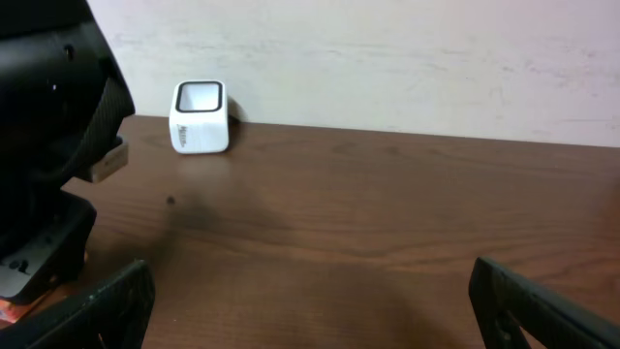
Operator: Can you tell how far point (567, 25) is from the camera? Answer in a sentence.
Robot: Judging by eye, point (567, 25) is 18 inches from the camera.
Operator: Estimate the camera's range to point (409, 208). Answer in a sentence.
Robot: From the viewpoint of this photo, point (409, 208) is 16 inches away.
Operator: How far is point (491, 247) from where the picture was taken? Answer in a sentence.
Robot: Along the camera's viewing axis, point (491, 247) is 14 inches out.
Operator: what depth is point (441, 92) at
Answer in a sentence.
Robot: From the viewpoint of this photo, point (441, 92) is 21 inches away.
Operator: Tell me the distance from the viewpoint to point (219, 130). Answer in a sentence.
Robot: Point (219, 130) is at a depth of 19 inches.
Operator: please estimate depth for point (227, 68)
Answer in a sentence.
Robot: From the lens, point (227, 68) is about 22 inches away.
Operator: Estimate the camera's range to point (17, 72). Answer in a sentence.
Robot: The z-distance from the camera to point (17, 72) is 5 inches.
